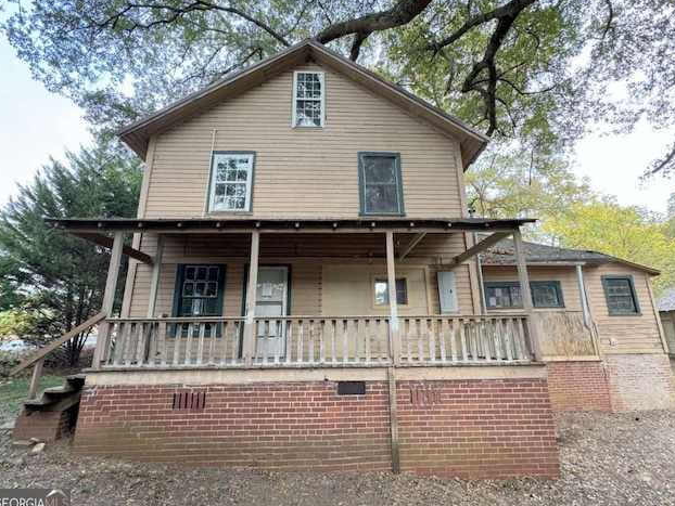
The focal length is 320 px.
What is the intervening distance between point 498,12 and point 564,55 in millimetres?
4617

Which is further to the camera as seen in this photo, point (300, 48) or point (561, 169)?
point (561, 169)

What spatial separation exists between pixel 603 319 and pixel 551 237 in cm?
1757

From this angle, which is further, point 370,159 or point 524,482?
point 370,159

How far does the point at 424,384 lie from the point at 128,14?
15.7 meters

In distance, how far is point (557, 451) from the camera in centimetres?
480

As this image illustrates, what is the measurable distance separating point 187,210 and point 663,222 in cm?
3503

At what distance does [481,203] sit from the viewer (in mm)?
20423

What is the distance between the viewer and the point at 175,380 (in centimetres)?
498

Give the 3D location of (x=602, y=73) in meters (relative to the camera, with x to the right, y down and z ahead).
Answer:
(10.51, -7.14, 12.54)

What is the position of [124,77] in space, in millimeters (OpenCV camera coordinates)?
(-8748, -7210, 13122)

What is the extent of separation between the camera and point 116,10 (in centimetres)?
1145

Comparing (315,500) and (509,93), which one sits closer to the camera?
(315,500)

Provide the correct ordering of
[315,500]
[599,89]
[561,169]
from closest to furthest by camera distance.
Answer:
[315,500], [599,89], [561,169]

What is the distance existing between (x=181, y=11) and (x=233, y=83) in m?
7.55

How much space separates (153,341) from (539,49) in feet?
51.7

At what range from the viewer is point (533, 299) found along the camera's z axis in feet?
30.6

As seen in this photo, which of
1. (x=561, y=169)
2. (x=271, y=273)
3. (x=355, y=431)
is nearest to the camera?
(x=355, y=431)

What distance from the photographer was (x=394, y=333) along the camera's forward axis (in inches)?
208

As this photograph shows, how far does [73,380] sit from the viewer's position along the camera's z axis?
5638 mm

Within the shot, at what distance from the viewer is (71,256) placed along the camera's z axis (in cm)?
1206

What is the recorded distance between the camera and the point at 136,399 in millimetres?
4904

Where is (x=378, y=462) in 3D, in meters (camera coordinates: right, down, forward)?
(0.61, 3.16, 4.77)
